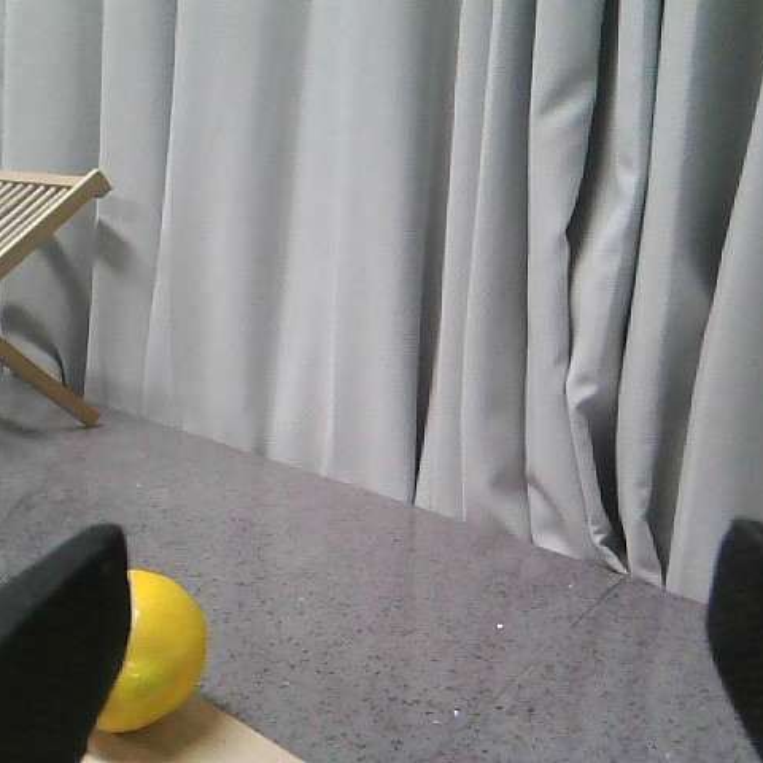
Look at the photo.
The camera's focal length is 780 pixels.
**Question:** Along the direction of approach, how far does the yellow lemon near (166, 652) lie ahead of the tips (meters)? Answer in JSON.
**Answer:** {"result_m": 0.160}

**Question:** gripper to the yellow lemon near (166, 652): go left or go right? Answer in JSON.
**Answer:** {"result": "left"}

